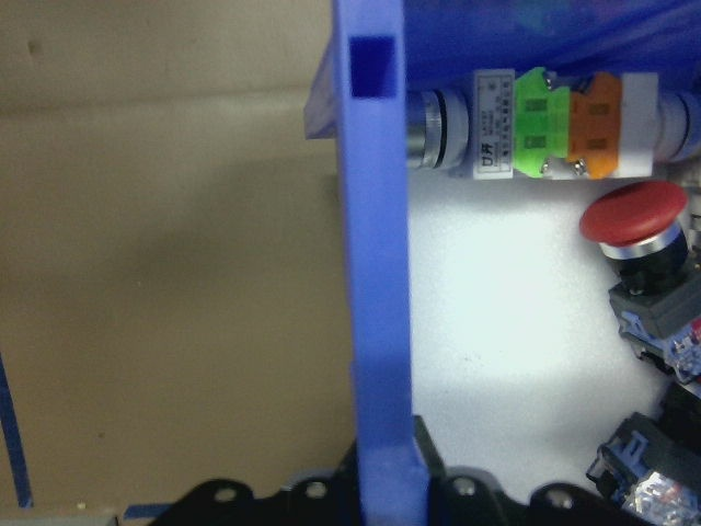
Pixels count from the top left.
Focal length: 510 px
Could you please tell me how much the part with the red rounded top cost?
Sorry, the photo can't show that.
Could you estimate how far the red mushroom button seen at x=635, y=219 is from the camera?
~0.246 meters
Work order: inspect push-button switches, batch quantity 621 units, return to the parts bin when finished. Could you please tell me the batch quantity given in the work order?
The batch quantity is 621 units.
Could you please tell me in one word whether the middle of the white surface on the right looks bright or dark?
Bright
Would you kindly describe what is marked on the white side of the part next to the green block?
It has dark printed characters and lines on it.
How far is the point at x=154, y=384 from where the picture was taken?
~0.301 meters
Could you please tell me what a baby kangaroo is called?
A joey
